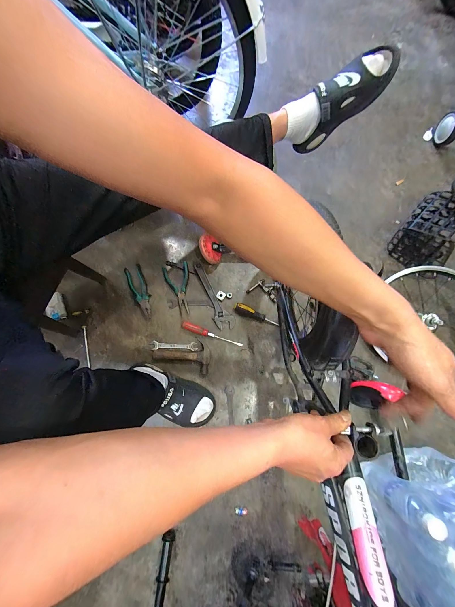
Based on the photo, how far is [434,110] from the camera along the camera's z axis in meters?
1.04

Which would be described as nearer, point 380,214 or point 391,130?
point 380,214

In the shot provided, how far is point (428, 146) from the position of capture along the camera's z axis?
3.180 ft

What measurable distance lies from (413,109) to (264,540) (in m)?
1.59

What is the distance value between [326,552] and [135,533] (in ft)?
1.81

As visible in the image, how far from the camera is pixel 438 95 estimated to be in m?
1.02

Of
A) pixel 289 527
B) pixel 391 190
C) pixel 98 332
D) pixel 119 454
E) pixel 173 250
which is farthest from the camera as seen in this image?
pixel 391 190

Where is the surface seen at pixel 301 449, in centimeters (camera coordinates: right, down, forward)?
(7.9, 16.1, 25.7)

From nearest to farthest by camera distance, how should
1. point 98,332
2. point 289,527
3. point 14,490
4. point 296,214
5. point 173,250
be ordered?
point 14,490 < point 296,214 < point 289,527 < point 98,332 < point 173,250

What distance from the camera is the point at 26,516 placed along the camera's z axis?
0.425 ft

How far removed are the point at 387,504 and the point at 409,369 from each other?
1.666 feet

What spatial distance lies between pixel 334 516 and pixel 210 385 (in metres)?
0.39

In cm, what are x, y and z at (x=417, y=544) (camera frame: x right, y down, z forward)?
(38.3, 49.4, 49.3)

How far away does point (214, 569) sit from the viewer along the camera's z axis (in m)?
0.58

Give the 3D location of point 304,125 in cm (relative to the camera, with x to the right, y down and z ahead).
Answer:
(20.5, -49.3, 63.9)

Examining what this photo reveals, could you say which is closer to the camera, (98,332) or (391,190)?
(98,332)

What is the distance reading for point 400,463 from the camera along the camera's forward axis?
60.2 cm

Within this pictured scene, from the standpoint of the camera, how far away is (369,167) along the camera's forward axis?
931 millimetres

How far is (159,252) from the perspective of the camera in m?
0.77

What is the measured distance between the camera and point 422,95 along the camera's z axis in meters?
0.95

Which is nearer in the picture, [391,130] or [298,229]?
[298,229]

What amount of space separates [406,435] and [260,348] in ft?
1.57

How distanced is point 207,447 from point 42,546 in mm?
125
